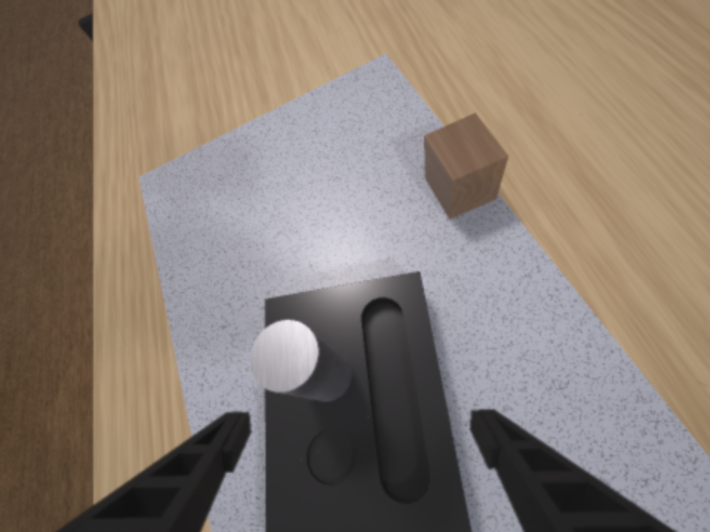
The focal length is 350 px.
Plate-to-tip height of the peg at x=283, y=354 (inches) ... 2.7 inches
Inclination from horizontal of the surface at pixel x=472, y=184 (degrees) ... 90 deg
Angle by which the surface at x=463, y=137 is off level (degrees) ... 0 deg
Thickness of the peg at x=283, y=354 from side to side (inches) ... 1.2 inches
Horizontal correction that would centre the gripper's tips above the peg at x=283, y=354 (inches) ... 1.9 inches
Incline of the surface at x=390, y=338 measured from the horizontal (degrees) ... 0 deg
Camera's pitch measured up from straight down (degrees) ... 27 deg
